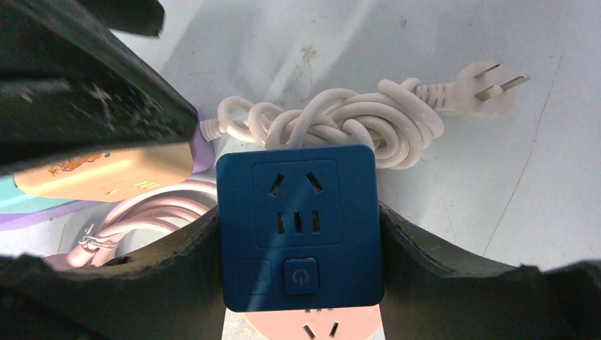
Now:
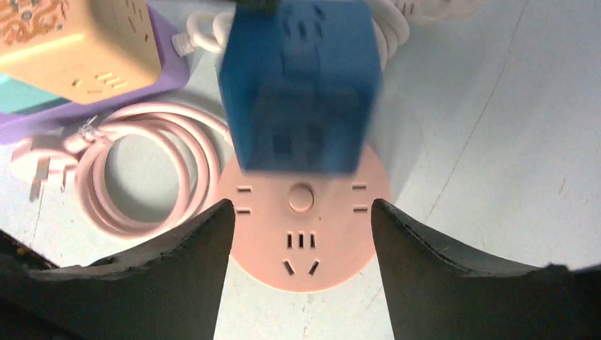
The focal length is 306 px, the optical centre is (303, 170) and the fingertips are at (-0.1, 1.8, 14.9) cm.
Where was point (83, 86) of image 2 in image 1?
[117, 192]
